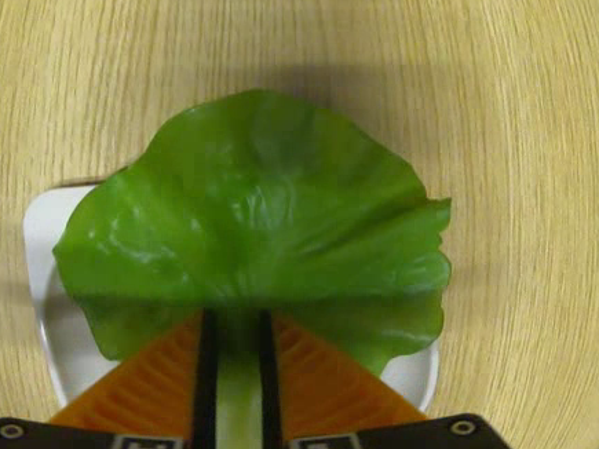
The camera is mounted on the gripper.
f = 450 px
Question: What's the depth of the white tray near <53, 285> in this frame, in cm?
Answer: Around 14.6 cm.

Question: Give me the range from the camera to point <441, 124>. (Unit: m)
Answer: Around 0.170 m.

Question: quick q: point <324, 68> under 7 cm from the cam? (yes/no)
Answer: No.

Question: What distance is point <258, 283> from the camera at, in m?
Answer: Around 0.142 m.

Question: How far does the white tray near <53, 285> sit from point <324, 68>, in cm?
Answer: Around 13.9 cm.

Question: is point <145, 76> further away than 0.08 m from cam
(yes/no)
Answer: Yes.

